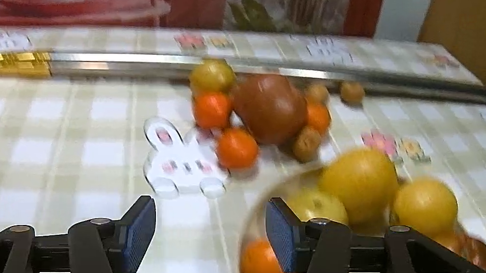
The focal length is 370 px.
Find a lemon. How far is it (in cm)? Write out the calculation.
Pixel: (214, 75)
Edge pixels: (189, 77), (234, 74)
Size in the image = √((234 - 189)² + (77 - 74)²) = 45 px
Actual size ≈ 4.5 cm
Distance from the camera = focal length × actual size / size in the image = 370 × 4.5 / 45 = 37.0 cm
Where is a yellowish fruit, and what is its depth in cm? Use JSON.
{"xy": [364, 179], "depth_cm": 23.4}
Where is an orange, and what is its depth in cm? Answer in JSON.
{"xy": [260, 269], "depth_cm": 19.0}
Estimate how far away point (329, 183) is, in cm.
24.5
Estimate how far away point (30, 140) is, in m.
0.31
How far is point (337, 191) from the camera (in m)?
0.24
